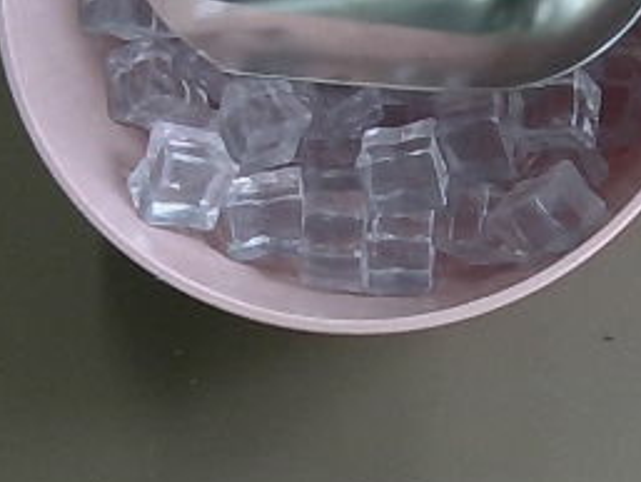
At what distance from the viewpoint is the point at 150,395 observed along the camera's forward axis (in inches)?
15.76

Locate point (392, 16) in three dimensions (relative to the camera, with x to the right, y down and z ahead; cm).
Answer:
(1.9, -5.8, 30.4)

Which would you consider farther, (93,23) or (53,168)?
(93,23)

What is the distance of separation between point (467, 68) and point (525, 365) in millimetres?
117

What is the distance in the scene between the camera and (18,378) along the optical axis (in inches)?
16.14

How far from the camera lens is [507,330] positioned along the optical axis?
1.246 ft

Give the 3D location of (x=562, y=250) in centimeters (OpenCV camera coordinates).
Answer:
(6.5, 0.2, 30.7)

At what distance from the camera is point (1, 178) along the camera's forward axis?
1.386ft

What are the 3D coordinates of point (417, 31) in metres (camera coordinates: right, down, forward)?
(0.025, -0.054, 0.303)

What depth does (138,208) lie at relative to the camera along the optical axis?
33.7 cm

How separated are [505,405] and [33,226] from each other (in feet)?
0.570

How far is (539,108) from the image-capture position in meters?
0.328

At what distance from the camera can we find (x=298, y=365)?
0.392m

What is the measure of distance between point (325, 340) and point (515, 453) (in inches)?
2.92

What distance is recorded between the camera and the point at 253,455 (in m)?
0.390

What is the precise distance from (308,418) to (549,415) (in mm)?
81

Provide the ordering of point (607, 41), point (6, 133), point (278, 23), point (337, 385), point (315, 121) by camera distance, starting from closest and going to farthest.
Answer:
point (607, 41)
point (278, 23)
point (315, 121)
point (337, 385)
point (6, 133)

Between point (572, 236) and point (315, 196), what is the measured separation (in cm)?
8.0

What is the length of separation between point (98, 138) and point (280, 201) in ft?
0.177

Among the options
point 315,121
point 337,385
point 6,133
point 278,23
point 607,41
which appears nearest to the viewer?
point 607,41

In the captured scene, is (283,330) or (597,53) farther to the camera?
(283,330)

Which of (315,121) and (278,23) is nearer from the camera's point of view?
(278,23)

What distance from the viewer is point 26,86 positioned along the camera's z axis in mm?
323
